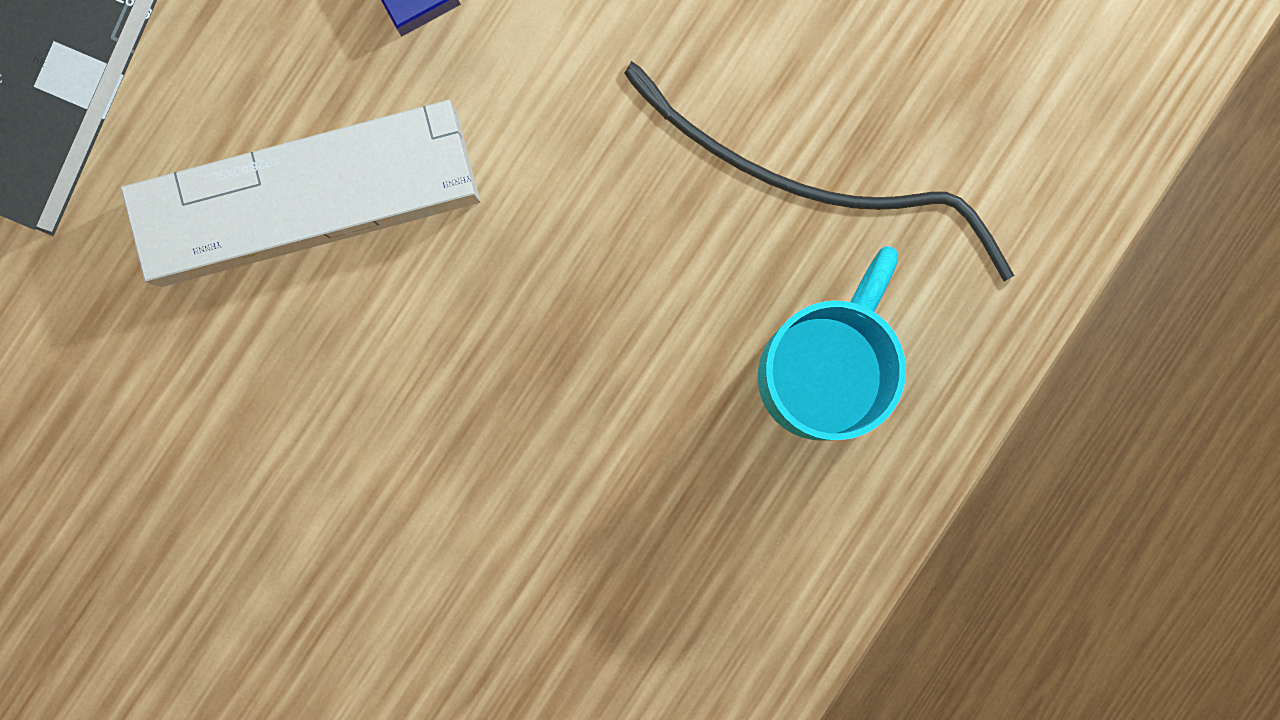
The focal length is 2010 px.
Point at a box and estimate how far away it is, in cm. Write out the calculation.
Pixel: (300, 194)
Opposite edges: (134, 238), (466, 150)
Apparent size = sqrt((466 - 134)^2 + (238 - 150)^2) = 343 px
True size: about 17.4 cm
Distance = focal length * true size / apparent size = 2010 * 17.4 / 343 = 102.0 cm
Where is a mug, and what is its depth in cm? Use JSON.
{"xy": [836, 363], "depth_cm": 103.9}
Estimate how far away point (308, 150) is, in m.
1.014
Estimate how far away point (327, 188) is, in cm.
101.3
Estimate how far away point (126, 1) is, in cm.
102.3
